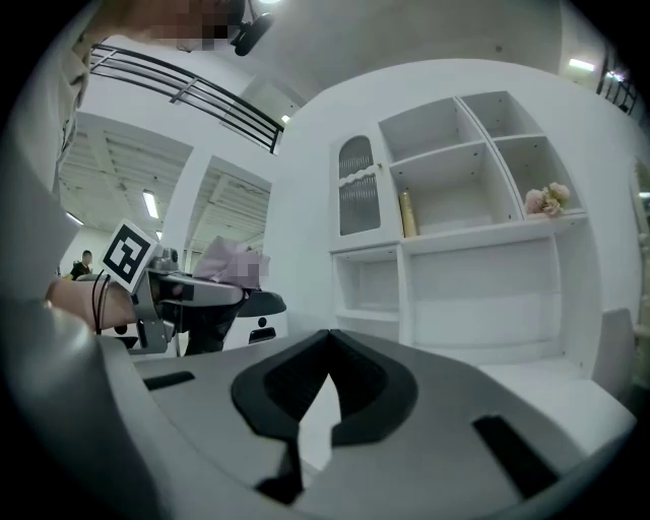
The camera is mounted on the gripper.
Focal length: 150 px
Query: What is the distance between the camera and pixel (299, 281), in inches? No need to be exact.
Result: 45 inches
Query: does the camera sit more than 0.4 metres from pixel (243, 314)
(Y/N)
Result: Y
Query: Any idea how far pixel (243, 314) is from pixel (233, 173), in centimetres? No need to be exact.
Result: 169 centimetres
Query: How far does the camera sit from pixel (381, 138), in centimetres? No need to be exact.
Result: 56 centimetres
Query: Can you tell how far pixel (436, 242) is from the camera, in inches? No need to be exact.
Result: 18 inches
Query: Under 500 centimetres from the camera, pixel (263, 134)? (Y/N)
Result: Y
